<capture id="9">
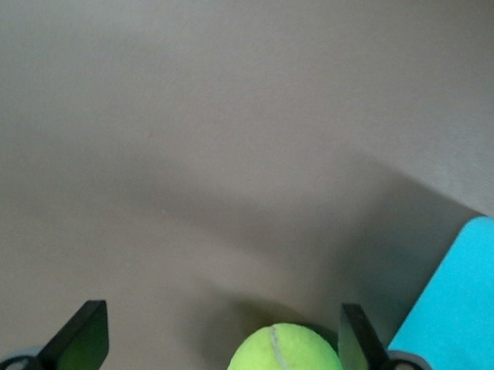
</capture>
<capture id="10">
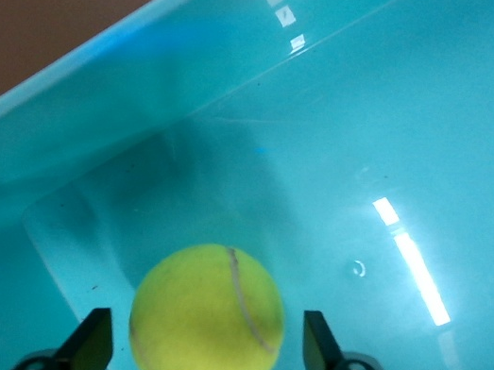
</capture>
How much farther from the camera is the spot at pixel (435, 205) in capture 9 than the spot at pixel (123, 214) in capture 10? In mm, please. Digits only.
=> 32
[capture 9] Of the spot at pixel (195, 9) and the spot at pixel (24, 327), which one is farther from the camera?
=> spot at pixel (24, 327)
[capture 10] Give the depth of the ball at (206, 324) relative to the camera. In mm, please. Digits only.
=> 135
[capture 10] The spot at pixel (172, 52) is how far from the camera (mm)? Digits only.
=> 123
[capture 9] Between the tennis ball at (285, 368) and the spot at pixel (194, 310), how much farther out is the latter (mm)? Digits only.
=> 62
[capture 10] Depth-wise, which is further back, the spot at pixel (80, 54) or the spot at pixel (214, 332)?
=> spot at pixel (214, 332)
